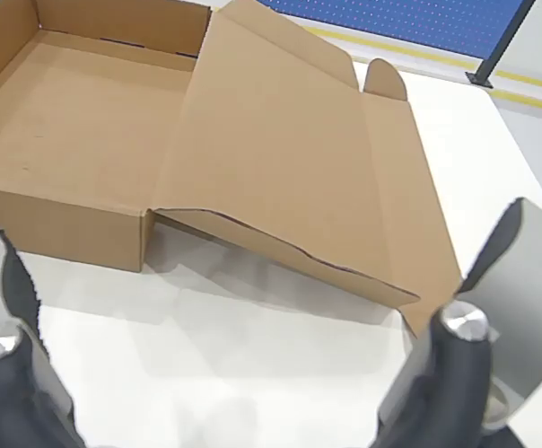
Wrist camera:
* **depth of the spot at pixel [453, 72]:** 97.2 in
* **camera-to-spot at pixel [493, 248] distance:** 3.8 in
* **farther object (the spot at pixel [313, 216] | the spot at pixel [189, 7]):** The spot at pixel [189, 7]
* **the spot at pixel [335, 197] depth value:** 14.8 in
